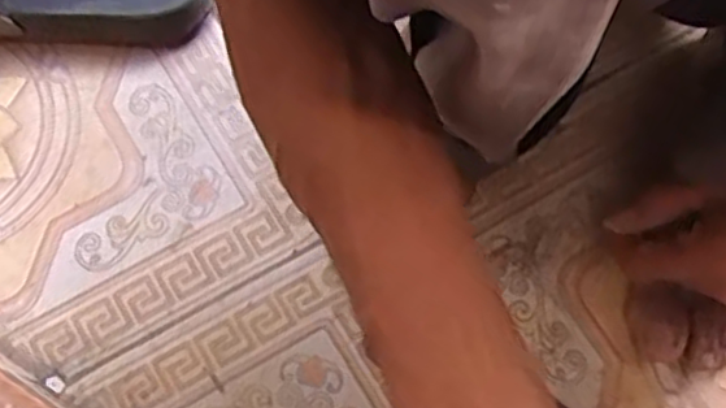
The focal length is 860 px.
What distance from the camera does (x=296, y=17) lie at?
0.352 metres

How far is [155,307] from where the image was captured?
0.515m

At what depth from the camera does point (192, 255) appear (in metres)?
0.528

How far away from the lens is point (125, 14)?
0.571m

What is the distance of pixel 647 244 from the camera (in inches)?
18.35

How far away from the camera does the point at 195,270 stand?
52.4 centimetres

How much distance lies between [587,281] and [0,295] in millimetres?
359

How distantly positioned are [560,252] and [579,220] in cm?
2.6

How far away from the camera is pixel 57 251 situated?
527mm

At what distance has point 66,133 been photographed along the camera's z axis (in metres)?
0.557

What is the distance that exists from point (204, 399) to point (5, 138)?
217 millimetres

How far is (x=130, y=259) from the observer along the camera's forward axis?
52.6 centimetres

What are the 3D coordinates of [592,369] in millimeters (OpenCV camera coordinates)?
(138, 100, 510)

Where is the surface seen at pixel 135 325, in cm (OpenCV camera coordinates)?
(-13.7, 7.4, 51.1)

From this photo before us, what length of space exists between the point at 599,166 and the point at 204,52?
27.0cm

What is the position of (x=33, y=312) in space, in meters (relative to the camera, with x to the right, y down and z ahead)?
(-0.199, 0.066, 0.512)

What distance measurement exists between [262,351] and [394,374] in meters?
0.218

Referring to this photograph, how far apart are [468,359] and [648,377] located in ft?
0.808
